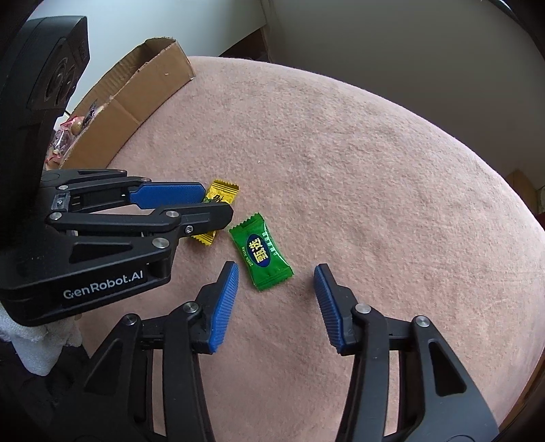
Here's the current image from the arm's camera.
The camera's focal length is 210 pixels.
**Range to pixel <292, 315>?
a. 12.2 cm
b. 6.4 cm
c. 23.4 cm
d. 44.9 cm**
a.

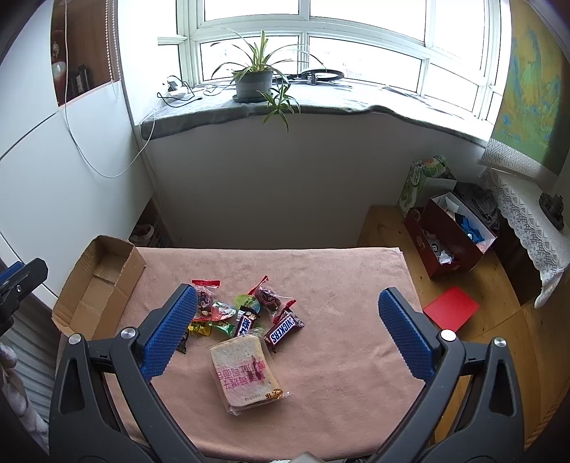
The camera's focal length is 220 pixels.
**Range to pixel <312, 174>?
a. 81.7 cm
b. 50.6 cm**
a.

